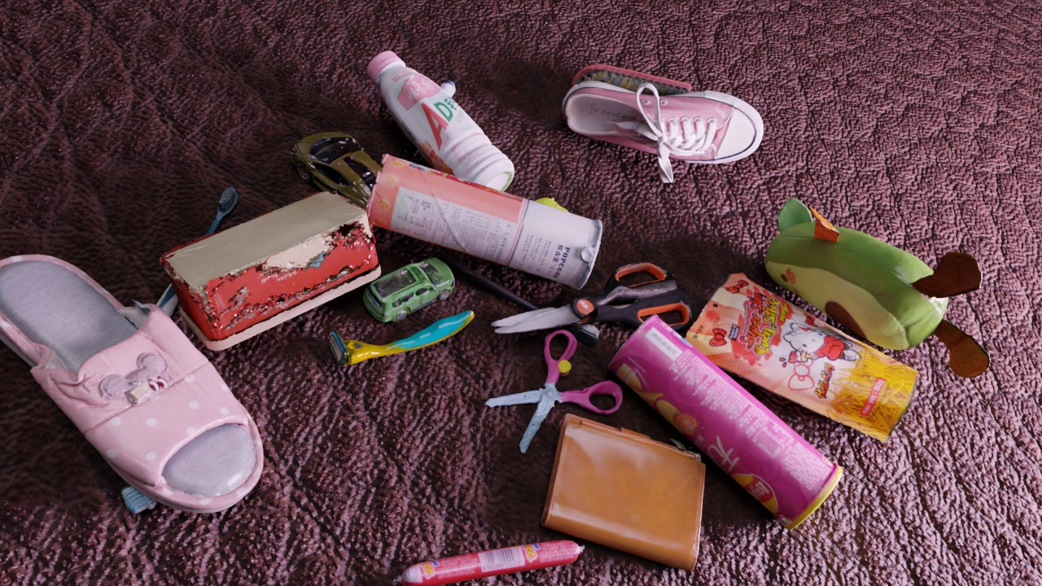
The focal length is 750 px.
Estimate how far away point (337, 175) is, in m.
0.749
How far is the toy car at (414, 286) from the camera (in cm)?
70.9
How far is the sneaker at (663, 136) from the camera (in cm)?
87.4
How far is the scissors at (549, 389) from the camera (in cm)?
68.5
